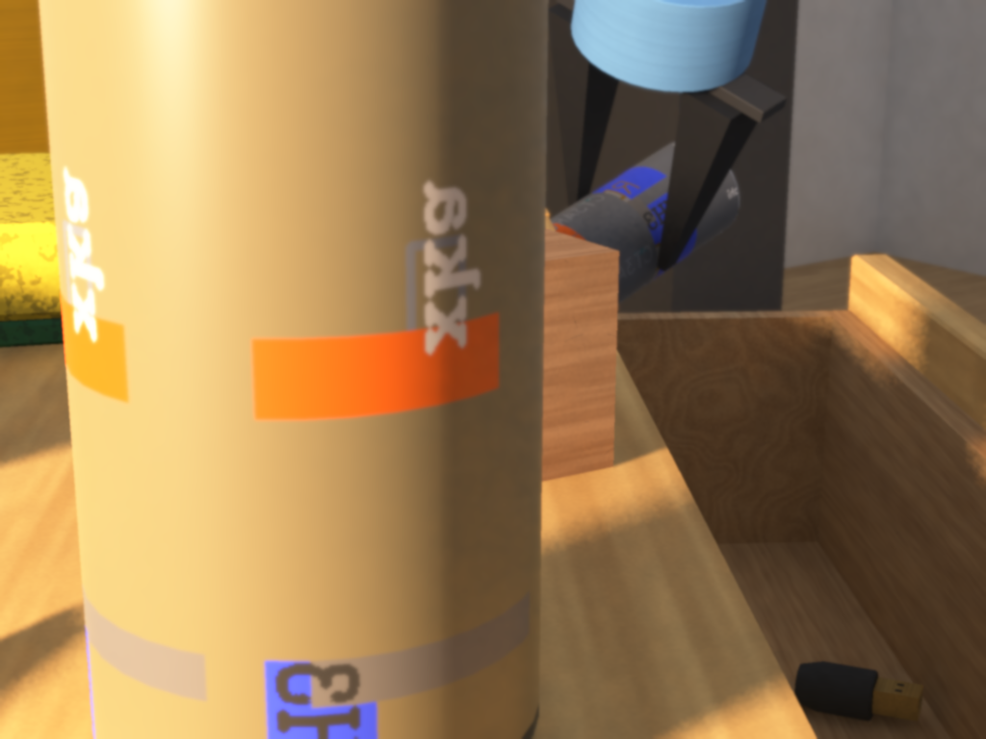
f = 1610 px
Point <777, 627> is at a depth of 48.2 centimeters.
The range from the camera to point <907, 723> is 42.6 centimeters.
In this photo, of the plug at <855, 692> and point <851, 324>, the one closer to the camera is the plug at <855, 692>.
In this photo, of point <760, 573> and point <494, 377>, the one closer to the camera is point <494, 377>.
Comparing point <799, 648> with point <741, 536>, the object at greater depth is point <741, 536>.
